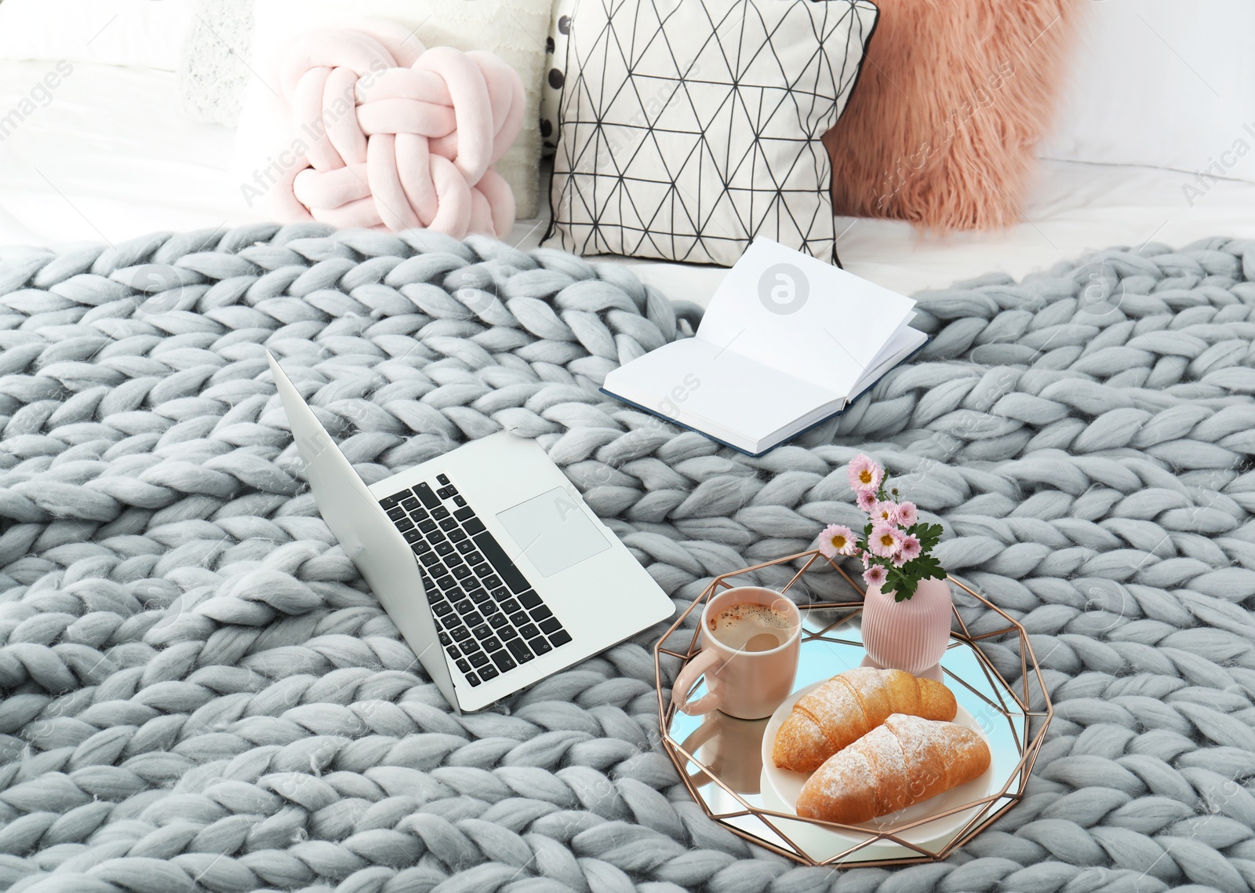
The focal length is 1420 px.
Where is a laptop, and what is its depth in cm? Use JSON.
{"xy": [481, 559], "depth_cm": 120.7}
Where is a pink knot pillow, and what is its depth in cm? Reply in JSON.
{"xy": [395, 132], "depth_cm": 156.8}
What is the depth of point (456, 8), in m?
1.694
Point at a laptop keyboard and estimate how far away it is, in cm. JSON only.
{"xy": [472, 583], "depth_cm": 118.9}
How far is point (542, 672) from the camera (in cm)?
113.3
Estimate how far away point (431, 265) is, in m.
1.433
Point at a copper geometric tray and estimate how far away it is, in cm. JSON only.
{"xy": [834, 652], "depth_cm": 115.4}
